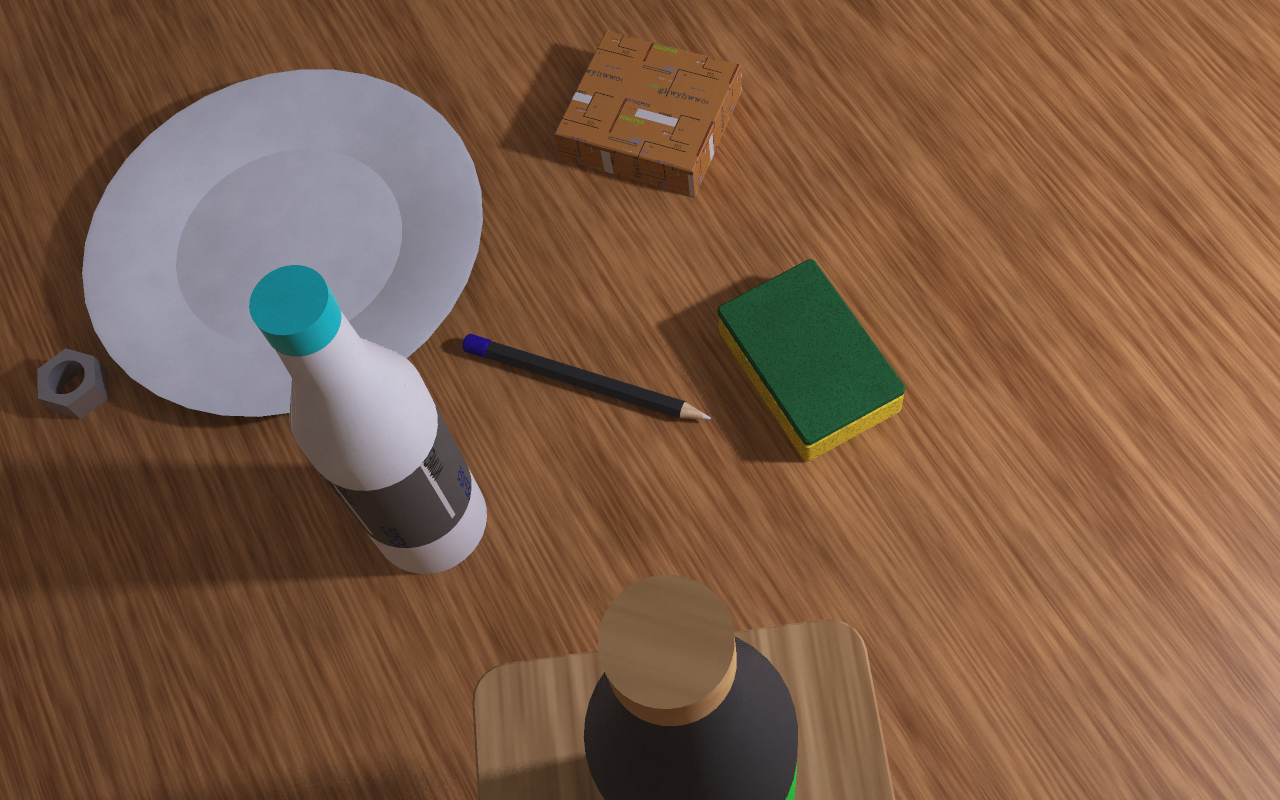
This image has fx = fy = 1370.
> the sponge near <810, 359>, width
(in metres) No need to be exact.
0.06 meters
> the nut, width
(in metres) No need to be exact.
0.04 meters
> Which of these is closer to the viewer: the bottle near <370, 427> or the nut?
the bottle
